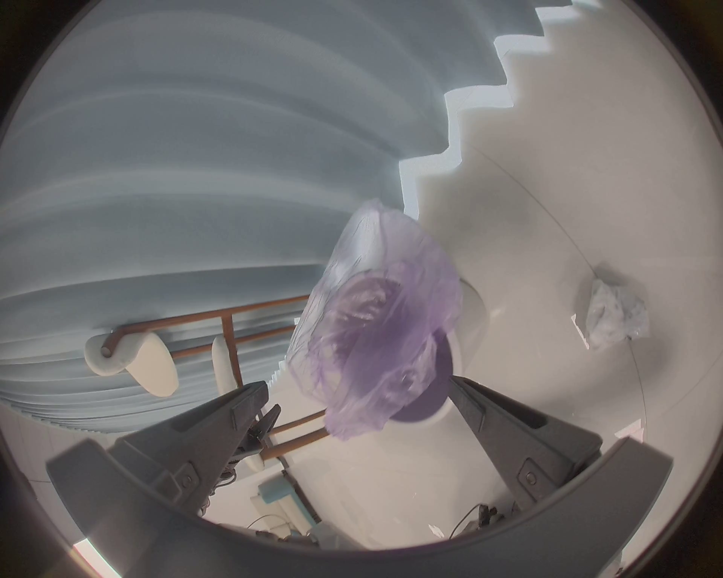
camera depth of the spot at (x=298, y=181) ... 261 millimeters
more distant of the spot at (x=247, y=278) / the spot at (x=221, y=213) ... the spot at (x=247, y=278)
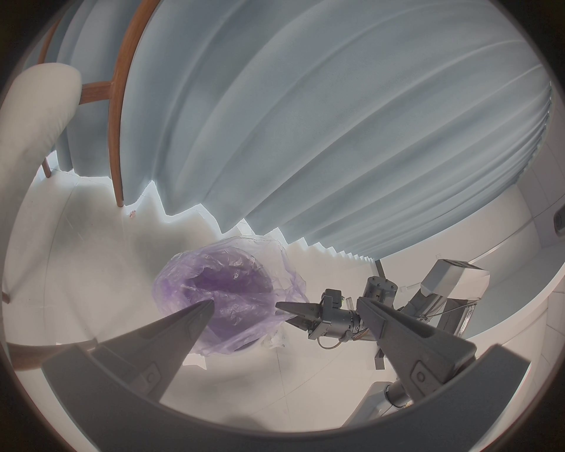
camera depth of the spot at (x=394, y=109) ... 267 millimeters
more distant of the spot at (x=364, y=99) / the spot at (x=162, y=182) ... the spot at (x=162, y=182)
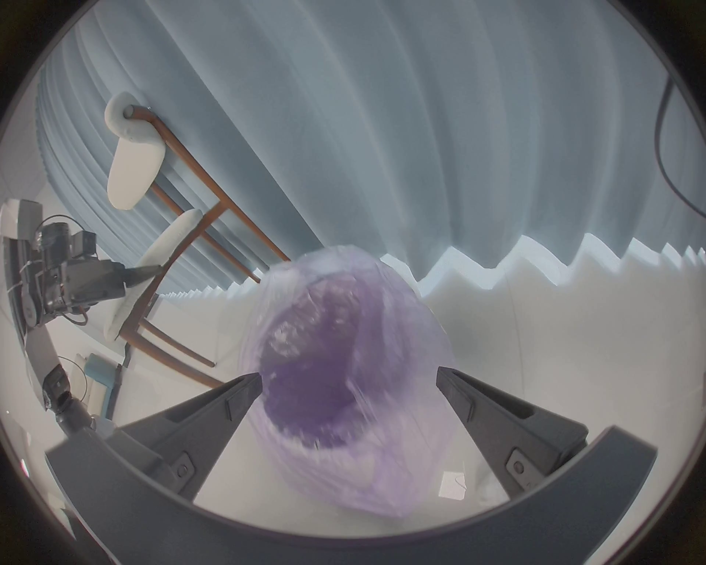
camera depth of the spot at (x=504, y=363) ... 291 millimeters
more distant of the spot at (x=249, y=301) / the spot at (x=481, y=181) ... the spot at (x=249, y=301)
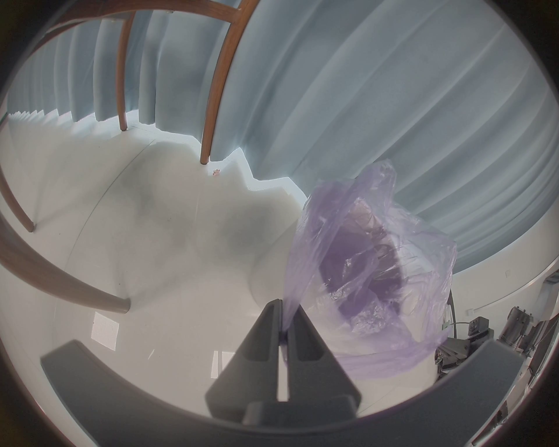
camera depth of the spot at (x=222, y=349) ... 229 millimeters
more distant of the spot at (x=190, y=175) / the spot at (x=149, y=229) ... the spot at (x=190, y=175)
